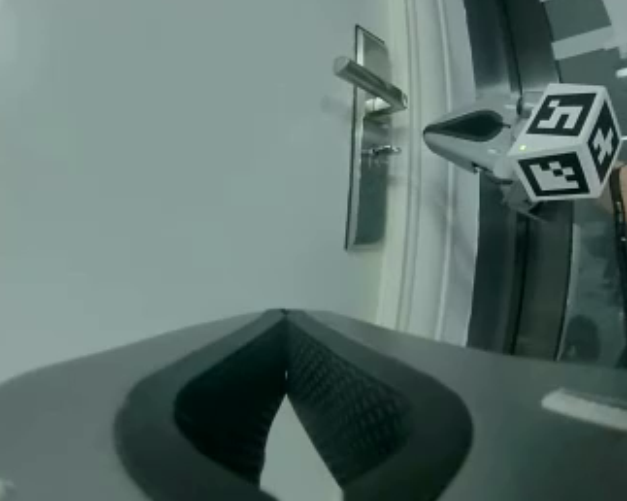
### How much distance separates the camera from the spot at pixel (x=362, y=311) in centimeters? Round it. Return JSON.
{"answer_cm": 43}

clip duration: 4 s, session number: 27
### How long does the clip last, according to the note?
4 s

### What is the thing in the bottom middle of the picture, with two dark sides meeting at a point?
Gripper fingers

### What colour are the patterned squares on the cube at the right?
The patterned squares are black and white.

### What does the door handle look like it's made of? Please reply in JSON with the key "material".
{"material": "metal"}

